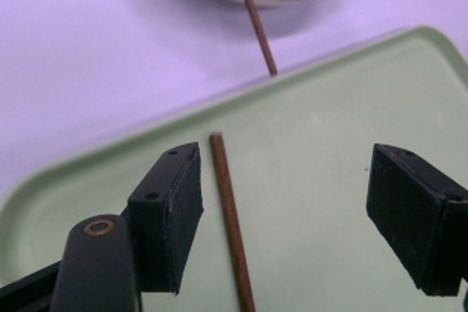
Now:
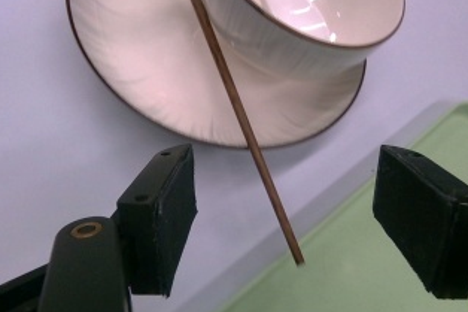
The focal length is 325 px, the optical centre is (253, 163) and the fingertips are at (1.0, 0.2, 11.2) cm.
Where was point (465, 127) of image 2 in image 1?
[424, 49]
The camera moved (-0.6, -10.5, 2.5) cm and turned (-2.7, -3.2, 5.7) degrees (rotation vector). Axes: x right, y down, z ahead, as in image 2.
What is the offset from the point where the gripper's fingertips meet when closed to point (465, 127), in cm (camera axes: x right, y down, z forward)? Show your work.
Same point in image 1: (424, 49)
Lens distortion: small
With the camera's turn undone = (424, 49) rotated by (2.7, 3.2, -5.7) degrees = (438, 9)
Shift in y = 9 − 127 = -118 px
Pixels from centre = 9 − 163 = -154 px
Depth = (focal length × move down − pixels from centre × move ahead) / shift = (325 × (-10.5) − (-154) × 2.5) / (-118) = (-3412.5 − (-385)) / (-118) = -3027.5 / (-118) = 25.7 cm
Right of the camera ≈ 17.0 cm
Down from the camera ≈ -2.8 cm
Offset = (right, down, depth) − fingertips = (17.0, -2.8, 25.7) − (1.0, 0.2, 11.2) = (16.0, -3.0, 14.5) cm
If I closed now, would that point be between the fingertips? no
